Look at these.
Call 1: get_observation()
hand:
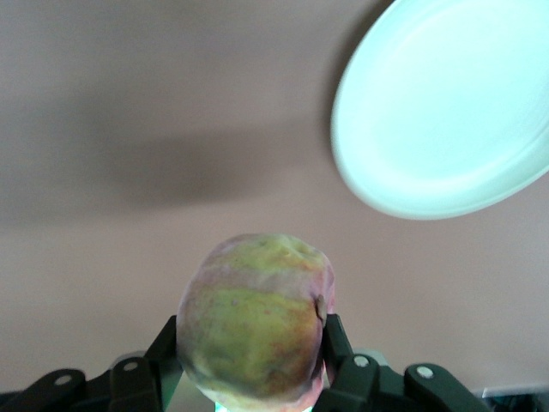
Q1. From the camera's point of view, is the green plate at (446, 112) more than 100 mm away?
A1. Yes.

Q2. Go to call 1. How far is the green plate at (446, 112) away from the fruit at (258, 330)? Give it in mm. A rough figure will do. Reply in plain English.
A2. The distance from the green plate at (446, 112) to the fruit at (258, 330) is 264 mm.

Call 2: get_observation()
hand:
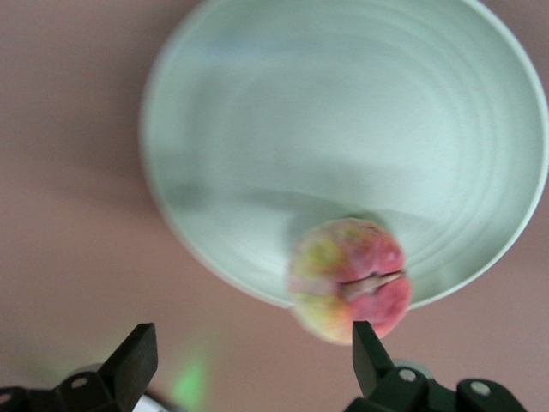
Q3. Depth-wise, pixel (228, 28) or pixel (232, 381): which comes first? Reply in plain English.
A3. Depth-wise, of pixel (228, 28) and pixel (232, 381), the nearer is pixel (228, 28).

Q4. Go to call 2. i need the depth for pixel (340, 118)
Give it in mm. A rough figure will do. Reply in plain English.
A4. Seen from the camera, pixel (340, 118) lies at a depth of 191 mm.

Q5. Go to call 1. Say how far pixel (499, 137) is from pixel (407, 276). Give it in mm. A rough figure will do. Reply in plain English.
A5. Between pixel (499, 137) and pixel (407, 276), the distance is 205 mm.

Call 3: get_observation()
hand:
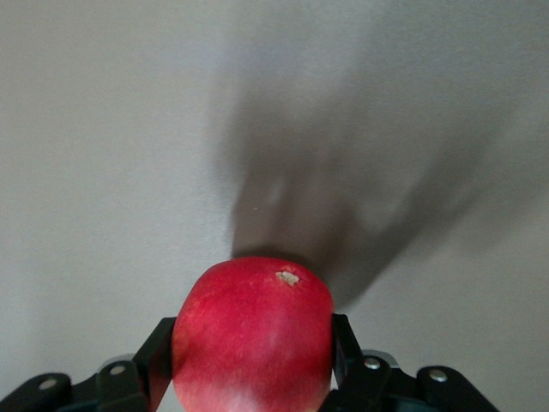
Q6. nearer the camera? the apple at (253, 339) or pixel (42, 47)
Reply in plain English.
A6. In this photo, of the apple at (253, 339) and pixel (42, 47), the one closer to the camera is the apple at (253, 339).

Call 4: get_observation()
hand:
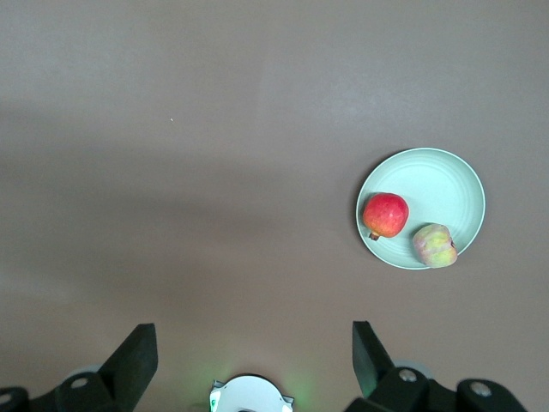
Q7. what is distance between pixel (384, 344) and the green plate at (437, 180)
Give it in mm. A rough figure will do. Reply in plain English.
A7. Going straight from pixel (384, 344) to the green plate at (437, 180) covers 350 mm.

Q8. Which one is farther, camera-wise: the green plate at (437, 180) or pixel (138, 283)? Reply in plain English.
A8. In this photo, of the green plate at (437, 180) and pixel (138, 283), the more distant one is pixel (138, 283).

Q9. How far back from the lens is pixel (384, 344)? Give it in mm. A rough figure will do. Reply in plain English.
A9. The photo places pixel (384, 344) at a depth of 682 mm.

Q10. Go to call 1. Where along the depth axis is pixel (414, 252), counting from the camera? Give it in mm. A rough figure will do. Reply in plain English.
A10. The camera sees pixel (414, 252) at a depth of 404 mm.

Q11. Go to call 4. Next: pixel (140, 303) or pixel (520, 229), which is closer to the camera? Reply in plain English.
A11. From the camera's viewpoint, the closer of pixel (140, 303) and pixel (520, 229) is pixel (520, 229).

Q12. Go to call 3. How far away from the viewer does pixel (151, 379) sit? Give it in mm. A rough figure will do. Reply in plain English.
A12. Pixel (151, 379) sits 118 mm from the camera.

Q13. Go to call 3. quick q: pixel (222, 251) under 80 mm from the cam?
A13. No.

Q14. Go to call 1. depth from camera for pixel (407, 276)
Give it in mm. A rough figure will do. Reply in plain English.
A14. Measured from the camera, pixel (407, 276) is 433 mm away.

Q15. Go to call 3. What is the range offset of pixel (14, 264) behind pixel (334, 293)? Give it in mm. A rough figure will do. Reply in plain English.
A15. Measured from the camera, pixel (14, 264) sits behind pixel (334, 293) by 42 mm.

